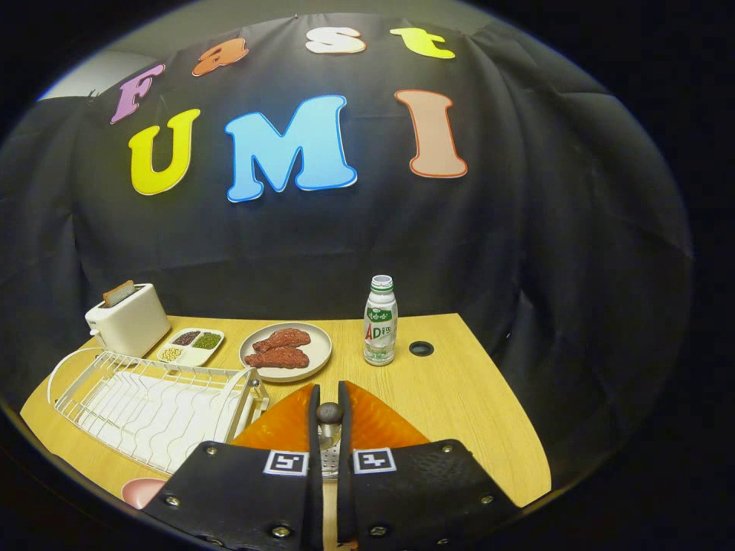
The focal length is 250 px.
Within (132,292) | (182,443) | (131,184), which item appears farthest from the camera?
(131,184)

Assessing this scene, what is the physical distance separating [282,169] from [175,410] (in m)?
0.61

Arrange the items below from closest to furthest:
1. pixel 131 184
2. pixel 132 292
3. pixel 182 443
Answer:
pixel 182 443 < pixel 132 292 < pixel 131 184

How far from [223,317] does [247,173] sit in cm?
46.4

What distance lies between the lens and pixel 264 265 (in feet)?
1.91

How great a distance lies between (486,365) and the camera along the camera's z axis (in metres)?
0.40

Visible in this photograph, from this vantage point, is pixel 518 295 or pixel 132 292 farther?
pixel 518 295

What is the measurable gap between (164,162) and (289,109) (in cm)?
40.2

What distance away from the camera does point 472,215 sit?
22.17 inches

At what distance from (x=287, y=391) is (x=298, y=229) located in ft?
1.30

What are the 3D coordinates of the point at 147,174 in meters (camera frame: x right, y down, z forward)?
(-0.633, -0.368, 0.467)

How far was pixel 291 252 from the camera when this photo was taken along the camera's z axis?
1.869 ft

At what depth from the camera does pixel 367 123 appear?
0.47 m

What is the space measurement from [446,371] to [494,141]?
0.62 meters

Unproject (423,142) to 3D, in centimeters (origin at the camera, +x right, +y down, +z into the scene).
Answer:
(13.9, -34.3, 48.6)

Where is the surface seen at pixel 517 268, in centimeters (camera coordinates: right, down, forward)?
(43.3, -2.6, 63.0)

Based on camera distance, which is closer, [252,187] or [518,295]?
[252,187]

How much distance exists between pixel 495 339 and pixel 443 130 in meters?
0.69

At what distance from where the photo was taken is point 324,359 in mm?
432

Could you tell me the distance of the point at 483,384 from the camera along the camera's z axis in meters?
0.36

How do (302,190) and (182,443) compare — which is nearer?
(182,443)

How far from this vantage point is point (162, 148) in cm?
44.9

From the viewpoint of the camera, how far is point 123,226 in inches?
19.85
